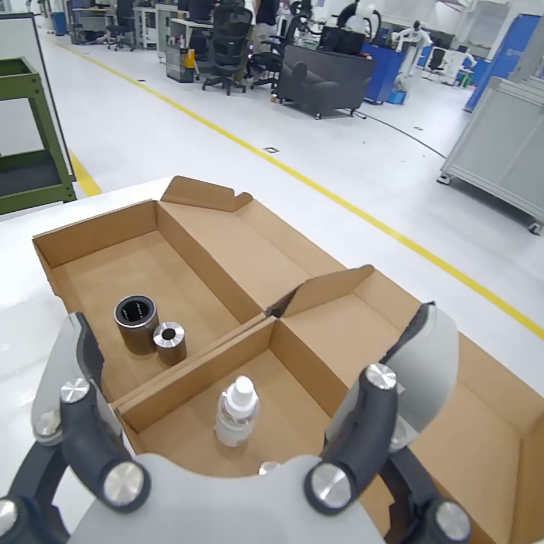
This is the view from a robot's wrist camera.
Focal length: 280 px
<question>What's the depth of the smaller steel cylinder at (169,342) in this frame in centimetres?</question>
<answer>33.7 cm.</answer>
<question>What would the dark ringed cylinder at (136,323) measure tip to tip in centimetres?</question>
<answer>8.1 cm.</answer>
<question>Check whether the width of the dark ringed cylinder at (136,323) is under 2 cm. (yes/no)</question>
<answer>No.</answer>
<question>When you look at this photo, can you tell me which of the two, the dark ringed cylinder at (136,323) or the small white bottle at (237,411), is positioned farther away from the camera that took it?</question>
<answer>The dark ringed cylinder.</answer>
